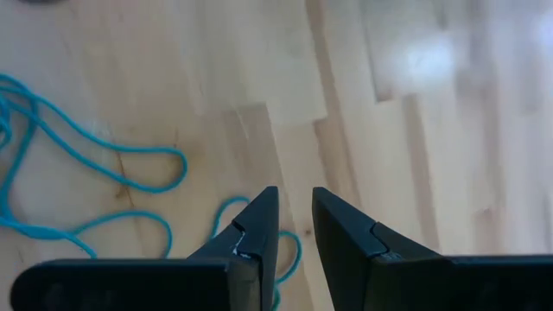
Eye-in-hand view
[request] Looking from the camera, how much further away is the spot at pixel [32, 136] than the spot at pixel [359, 292]? Tell me briefly.
[reply] Close to 0.066 m.
[request] Looking from the camera, how much further away is the spot at pixel [429, 95] than the spot at pixel [210, 183]? Tell me briefly.
[reply] Close to 0.066 m.
[request] How far into the scene is the spot at pixel [516, 102], counting from the camera? Tell me briefly.
[reply] Roughly 0.282 m from the viewpoint.
[request] Estimate how far from the lens the spot at pixel [491, 74] is. Tell me briefly.
[reply] The spot at pixel [491, 74] sits about 0.263 m away.
[request] what is distance of the spot at pixel [481, 94] to the camera
Tell me briefly.
[reply] It's roughly 0.260 m from the lens.
[request] what is distance between the spot at pixel [491, 74] and the spot at pixel [359, 292]
Tell me briefly.
[reply] approx 0.291 m
